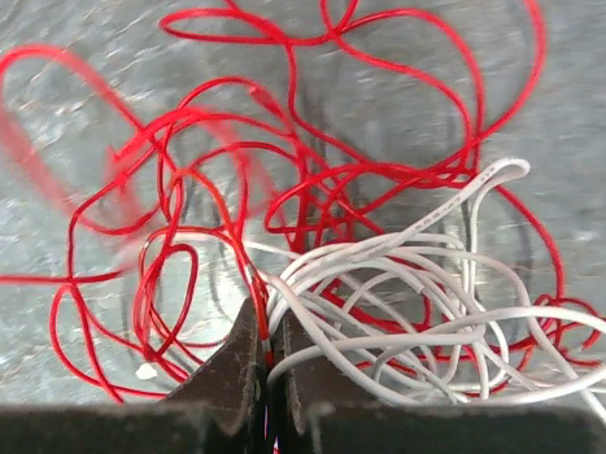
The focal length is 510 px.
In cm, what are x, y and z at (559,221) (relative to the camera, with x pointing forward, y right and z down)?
(15.6, 7.7, -0.2)

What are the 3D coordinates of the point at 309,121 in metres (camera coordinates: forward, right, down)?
(0.166, 0.002, -0.034)

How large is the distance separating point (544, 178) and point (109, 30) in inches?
5.91

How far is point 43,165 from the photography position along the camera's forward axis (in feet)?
0.608

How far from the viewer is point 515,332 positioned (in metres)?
0.165

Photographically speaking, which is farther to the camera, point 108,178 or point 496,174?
point 108,178

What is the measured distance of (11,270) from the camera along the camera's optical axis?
193mm

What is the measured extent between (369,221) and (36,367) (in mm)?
145

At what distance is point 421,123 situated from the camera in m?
0.160

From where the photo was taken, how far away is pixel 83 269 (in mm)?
187

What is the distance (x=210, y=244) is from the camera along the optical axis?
177 millimetres

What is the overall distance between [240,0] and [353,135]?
5.7 centimetres

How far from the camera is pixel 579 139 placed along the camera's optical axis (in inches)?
6.01

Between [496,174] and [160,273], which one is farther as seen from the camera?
[160,273]

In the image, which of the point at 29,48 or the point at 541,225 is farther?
the point at 29,48

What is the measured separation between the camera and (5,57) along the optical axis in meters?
0.183

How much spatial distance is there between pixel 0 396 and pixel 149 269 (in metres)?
0.094

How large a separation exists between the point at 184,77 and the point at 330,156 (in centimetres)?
5.6

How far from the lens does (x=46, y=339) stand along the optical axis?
0.194 metres

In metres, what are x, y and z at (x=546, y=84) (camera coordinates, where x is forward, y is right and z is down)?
(0.153, 0.071, -0.041)

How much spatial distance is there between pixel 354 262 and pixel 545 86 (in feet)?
0.250
